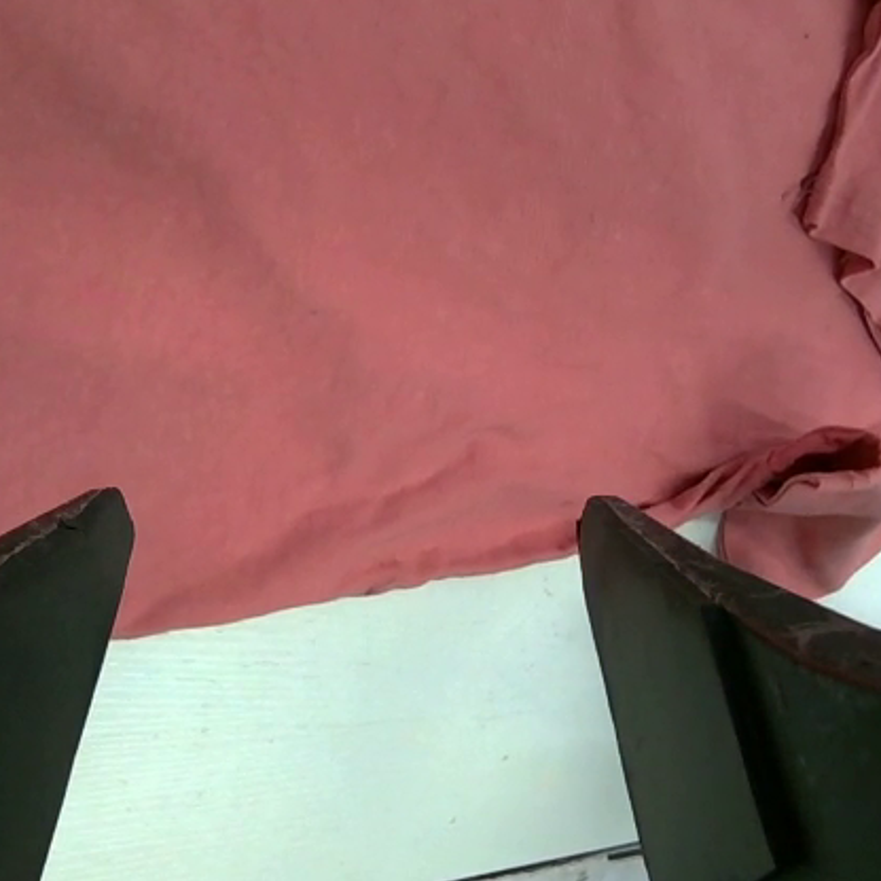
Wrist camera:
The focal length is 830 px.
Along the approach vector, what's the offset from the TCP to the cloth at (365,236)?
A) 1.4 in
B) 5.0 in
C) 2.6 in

B

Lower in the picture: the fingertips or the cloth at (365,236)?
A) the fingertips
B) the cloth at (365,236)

A

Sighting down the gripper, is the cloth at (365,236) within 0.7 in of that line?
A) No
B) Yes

A

